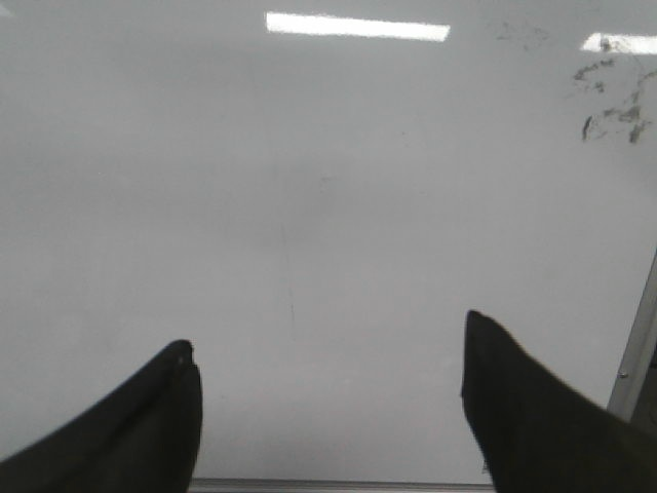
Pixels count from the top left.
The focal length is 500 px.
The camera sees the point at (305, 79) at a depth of 29.5 cm.
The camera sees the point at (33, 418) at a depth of 37.9 cm.
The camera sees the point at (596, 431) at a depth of 7.3 cm.
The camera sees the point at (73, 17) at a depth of 28.0 cm.
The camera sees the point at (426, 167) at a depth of 31.6 cm.
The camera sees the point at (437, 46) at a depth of 29.1 cm.
